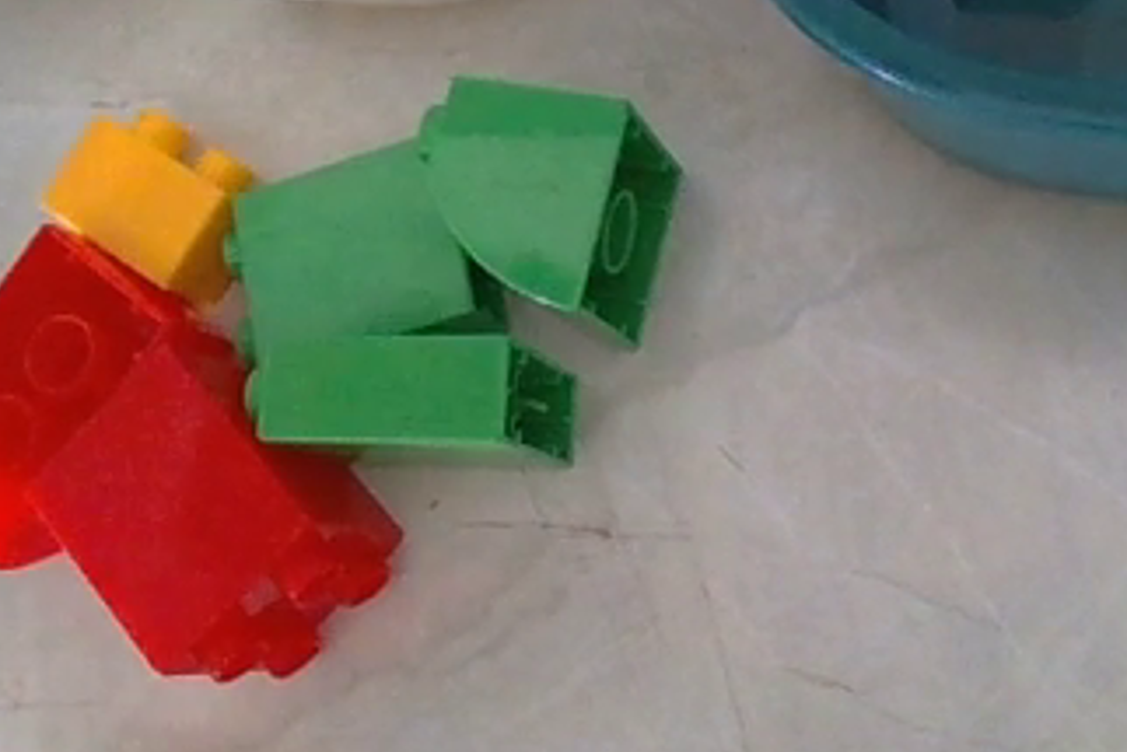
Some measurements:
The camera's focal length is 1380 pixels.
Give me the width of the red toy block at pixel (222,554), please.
Close to 3 cm.
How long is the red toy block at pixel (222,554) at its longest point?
My estimate is 5 cm.
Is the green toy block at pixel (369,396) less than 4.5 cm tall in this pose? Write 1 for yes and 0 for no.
1
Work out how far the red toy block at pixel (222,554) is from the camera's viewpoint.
Maybe 20 cm.
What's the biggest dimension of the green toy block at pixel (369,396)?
I'd guess 5 cm.
